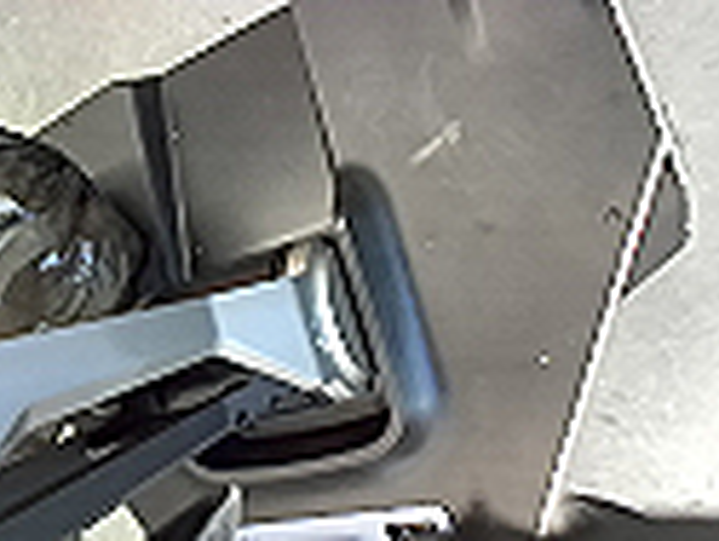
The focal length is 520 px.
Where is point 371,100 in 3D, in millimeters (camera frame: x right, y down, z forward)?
(9, -138, 424)

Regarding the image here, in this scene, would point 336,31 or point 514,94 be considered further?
point 336,31

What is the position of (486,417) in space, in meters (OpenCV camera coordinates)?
(0.090, 0.105, 0.377)

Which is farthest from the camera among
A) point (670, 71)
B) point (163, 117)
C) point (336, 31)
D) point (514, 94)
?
point (670, 71)

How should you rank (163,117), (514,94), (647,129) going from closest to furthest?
(647,129) < (514,94) < (163,117)

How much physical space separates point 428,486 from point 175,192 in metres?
0.361

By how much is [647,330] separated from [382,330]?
383 mm

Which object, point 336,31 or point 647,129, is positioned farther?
point 336,31

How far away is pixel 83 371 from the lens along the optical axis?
0.625 feet

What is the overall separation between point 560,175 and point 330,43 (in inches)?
8.54

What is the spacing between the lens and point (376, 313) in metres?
0.389

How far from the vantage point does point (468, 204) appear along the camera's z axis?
0.395 metres

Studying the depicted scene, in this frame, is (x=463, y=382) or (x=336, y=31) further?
(x=336, y=31)

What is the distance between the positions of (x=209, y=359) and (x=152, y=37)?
693mm

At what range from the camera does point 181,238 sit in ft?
1.647

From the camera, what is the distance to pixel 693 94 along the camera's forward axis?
1.934 ft

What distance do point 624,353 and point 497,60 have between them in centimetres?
39.5

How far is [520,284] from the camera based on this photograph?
0.378 metres

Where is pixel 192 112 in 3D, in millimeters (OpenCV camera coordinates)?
(-172, -164, 527)

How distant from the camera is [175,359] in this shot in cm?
23.4

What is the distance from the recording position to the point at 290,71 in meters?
0.485

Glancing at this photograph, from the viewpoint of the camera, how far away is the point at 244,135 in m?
0.500

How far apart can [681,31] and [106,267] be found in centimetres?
63.7
